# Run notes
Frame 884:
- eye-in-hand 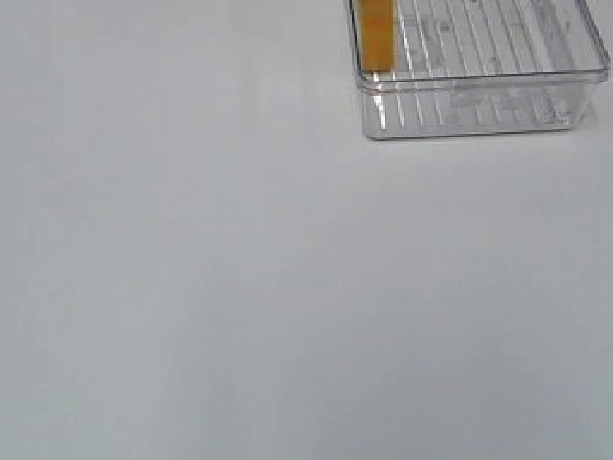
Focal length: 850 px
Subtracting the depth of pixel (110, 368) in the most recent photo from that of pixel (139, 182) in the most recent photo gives 6.6 cm.
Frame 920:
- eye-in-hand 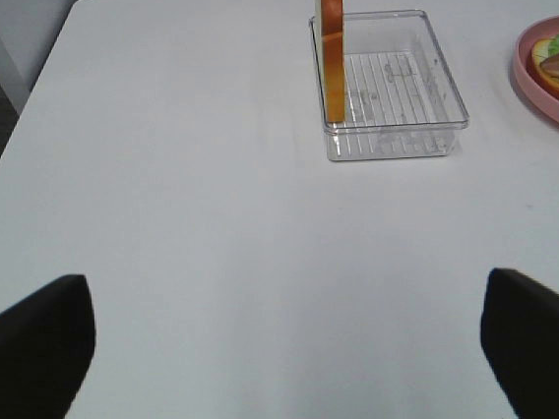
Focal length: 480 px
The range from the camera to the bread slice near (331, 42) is 43.4 cm.
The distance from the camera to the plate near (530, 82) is 50.0 cm.
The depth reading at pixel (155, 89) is 55.1 cm.
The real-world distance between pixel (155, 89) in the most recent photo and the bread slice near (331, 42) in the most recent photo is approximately 22.2 cm.
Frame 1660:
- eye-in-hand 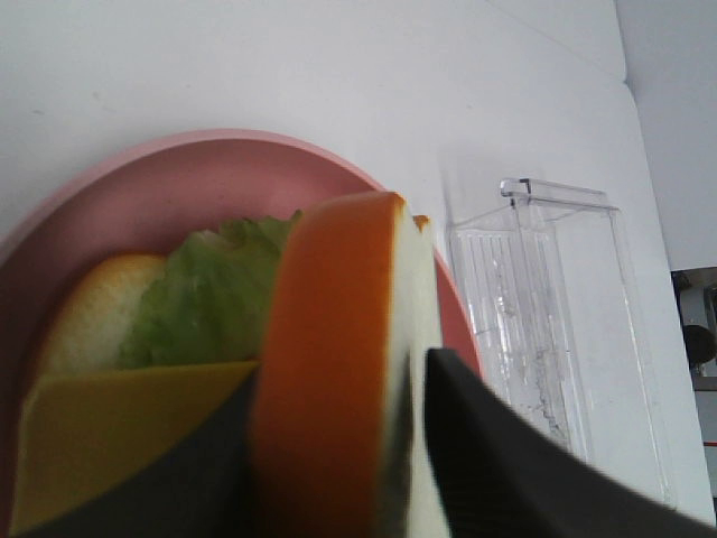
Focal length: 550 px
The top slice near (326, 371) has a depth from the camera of 8.1 cm.
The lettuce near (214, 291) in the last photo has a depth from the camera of 15.1 cm.
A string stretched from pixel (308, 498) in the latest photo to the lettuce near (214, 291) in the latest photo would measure 8.2 cm.
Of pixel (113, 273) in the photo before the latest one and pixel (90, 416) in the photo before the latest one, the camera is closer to pixel (90, 416) in the photo before the latest one.
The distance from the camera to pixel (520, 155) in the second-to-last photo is 47.4 cm.
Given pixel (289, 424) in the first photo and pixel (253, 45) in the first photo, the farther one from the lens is pixel (253, 45) in the first photo.
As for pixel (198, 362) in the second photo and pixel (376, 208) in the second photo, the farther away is pixel (376, 208) in the second photo.
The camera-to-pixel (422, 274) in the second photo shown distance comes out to 39.9 cm.
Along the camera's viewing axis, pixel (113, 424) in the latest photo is 12.3 cm out.
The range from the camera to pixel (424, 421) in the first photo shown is 37.9 cm.
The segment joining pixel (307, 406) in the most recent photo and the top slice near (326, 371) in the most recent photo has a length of 0.6 cm.
